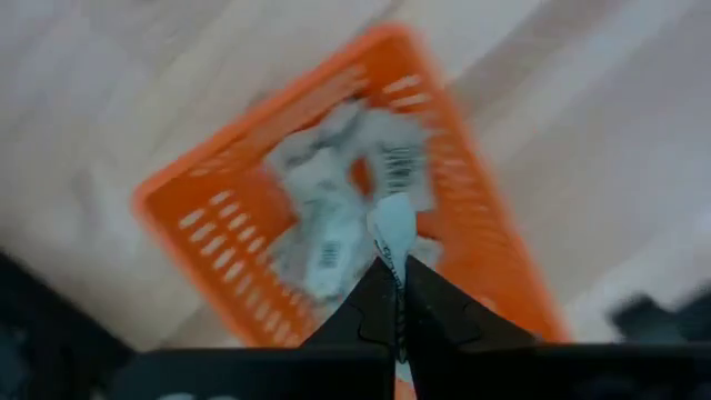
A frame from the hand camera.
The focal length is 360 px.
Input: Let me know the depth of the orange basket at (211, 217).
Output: Approx. 15.2 centimetres.
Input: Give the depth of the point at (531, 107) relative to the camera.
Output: Approx. 17.0 centimetres.
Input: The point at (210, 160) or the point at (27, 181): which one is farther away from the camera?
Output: The point at (27, 181).
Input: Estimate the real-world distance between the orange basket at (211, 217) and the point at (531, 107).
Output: Approx. 15.4 centimetres.
